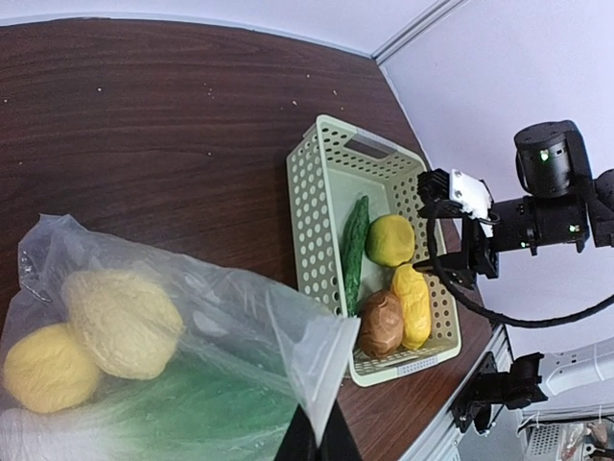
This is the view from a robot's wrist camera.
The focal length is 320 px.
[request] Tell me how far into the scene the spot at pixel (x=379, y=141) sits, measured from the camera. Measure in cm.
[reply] From the viewpoint of this photo, the spot at pixel (x=379, y=141) is 41.0 centimetres away.
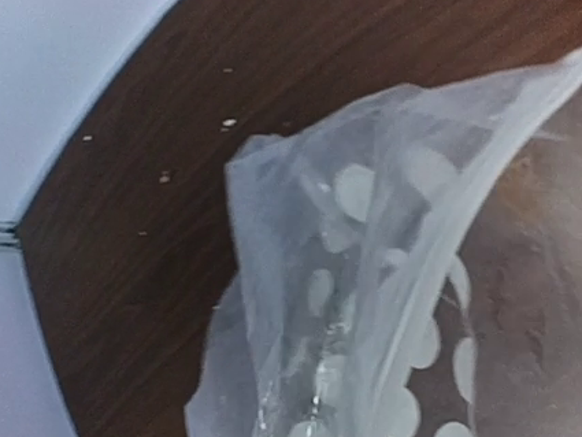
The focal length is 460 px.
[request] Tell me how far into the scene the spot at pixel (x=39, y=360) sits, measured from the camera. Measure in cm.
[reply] From the viewpoint of this photo, the spot at pixel (x=39, y=360) is 50.5 centimetres away.
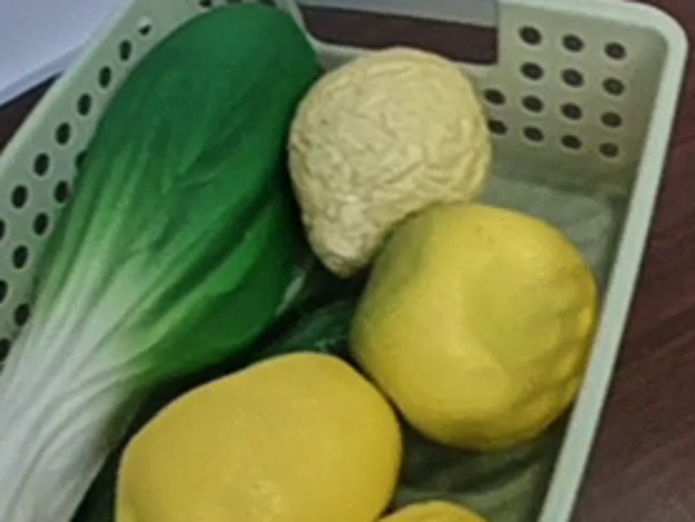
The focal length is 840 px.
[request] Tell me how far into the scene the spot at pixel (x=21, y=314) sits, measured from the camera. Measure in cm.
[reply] From the viewpoint of this photo, the spot at pixel (x=21, y=314) is 29.2 centimetres away.
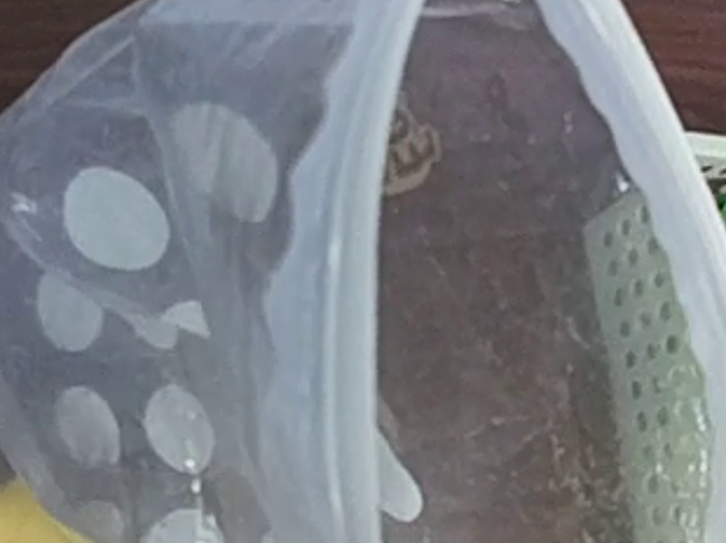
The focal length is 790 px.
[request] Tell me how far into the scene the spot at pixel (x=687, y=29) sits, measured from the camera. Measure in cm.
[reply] From the viewpoint of this photo, the spot at pixel (x=687, y=29) is 47.5 centimetres away.
